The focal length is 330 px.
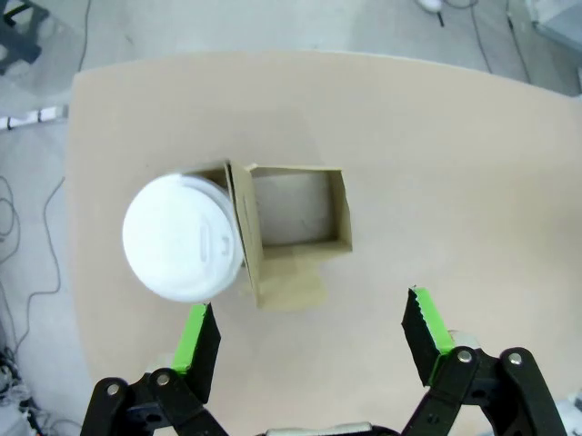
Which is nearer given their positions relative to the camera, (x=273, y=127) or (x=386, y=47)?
(x=273, y=127)

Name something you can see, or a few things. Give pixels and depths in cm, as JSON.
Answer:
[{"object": "carrier", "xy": [296, 250], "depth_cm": 38.1}, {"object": "cup", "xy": [185, 239], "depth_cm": 21.8}]

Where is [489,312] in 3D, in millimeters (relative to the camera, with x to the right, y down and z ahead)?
(301, 137, 424)

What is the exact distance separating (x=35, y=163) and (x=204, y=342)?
167.9cm

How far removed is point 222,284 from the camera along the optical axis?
0.753 feet

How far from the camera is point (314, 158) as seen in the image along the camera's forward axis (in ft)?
1.314

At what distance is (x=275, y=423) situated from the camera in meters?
0.417

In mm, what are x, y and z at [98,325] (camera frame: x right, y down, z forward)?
(-272, 145, 396)

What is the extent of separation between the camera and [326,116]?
399 millimetres

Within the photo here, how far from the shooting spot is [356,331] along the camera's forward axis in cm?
41.5

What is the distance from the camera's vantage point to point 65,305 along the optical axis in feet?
4.207

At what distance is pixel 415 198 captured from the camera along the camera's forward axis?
0.409 metres

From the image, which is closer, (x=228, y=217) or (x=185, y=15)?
(x=228, y=217)

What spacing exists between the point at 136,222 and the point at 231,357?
26.3 cm

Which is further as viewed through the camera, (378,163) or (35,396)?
(35,396)

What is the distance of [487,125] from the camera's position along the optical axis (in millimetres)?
410

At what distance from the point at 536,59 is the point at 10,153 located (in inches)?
112.03

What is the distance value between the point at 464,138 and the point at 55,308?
1.728 m
